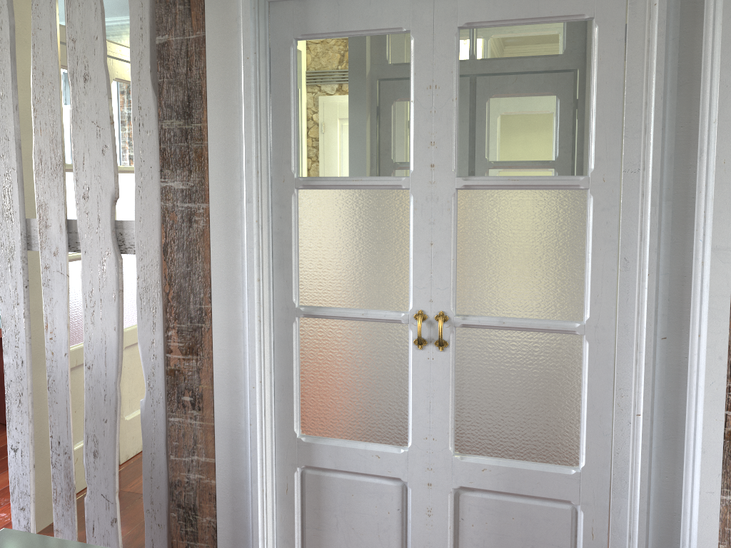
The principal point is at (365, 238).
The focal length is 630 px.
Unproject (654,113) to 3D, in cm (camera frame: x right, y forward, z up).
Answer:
(74, 162, 32)

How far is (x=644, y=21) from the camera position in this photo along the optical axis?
5.45 ft

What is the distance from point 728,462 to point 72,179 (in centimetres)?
287

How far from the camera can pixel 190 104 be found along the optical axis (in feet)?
6.63

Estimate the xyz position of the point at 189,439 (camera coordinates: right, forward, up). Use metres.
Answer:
(-0.59, 2.13, -0.68)

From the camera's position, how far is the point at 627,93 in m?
1.69

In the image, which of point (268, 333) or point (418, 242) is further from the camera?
point (268, 333)

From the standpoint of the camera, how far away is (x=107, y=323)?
2.24m

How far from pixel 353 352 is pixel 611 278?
0.80 metres

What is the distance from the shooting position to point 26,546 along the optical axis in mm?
1382

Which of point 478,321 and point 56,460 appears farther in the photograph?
point 56,460

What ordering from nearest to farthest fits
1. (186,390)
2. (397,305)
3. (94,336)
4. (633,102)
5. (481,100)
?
1. (633,102)
2. (481,100)
3. (397,305)
4. (186,390)
5. (94,336)

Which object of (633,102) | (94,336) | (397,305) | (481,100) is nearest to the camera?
(633,102)

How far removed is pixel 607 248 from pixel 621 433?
0.52 meters

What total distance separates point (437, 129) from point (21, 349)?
173 centimetres

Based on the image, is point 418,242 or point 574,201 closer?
point 574,201

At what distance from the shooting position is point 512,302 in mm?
1846

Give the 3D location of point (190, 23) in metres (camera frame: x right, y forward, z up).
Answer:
(-0.55, 2.00, 0.68)

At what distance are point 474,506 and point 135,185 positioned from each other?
1512 millimetres

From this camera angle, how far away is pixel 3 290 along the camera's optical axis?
2355 millimetres

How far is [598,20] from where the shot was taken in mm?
1702

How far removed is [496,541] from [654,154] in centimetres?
122

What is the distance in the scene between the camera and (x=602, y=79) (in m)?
1.71
